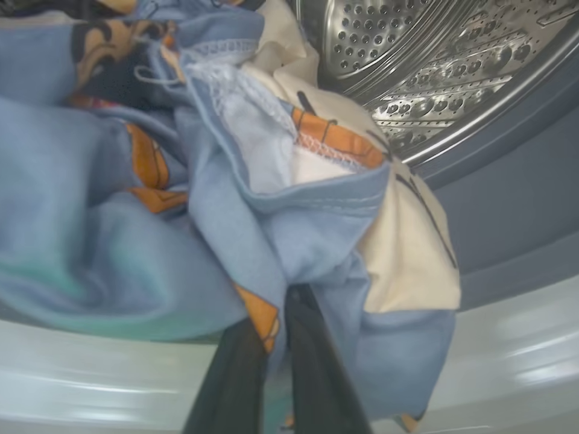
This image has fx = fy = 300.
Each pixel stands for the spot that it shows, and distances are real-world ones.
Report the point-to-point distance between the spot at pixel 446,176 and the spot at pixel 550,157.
1.6 inches
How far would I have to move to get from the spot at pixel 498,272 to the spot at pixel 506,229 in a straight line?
0.6 inches
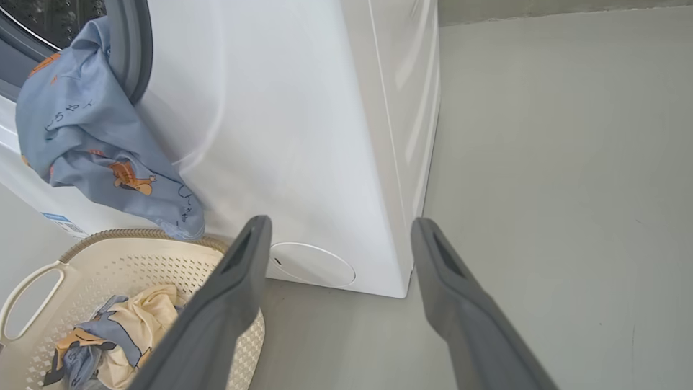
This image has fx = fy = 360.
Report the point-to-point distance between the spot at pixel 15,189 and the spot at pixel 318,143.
20.5 inches
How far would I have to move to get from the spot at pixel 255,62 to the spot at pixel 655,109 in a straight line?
24.7 inches
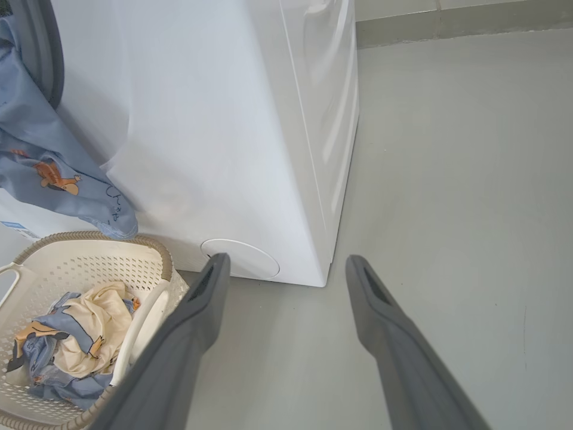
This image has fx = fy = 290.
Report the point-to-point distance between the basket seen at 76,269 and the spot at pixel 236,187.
14.5 inches
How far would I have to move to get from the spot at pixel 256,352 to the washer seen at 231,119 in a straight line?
12.2 inches
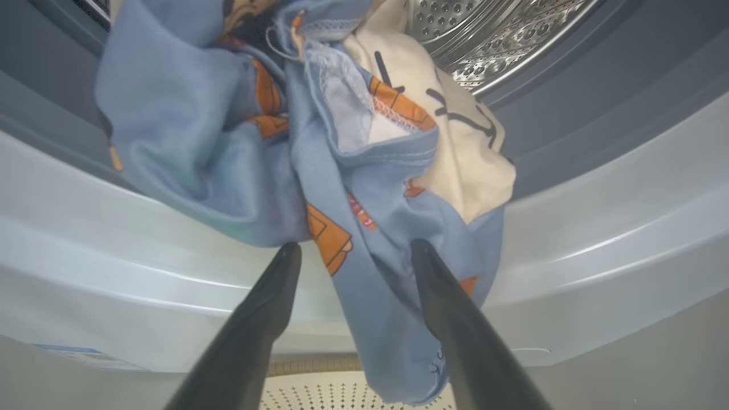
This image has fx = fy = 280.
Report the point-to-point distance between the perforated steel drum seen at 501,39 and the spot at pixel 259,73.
14.5 inches
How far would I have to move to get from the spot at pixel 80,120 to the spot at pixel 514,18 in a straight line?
17.1 inches
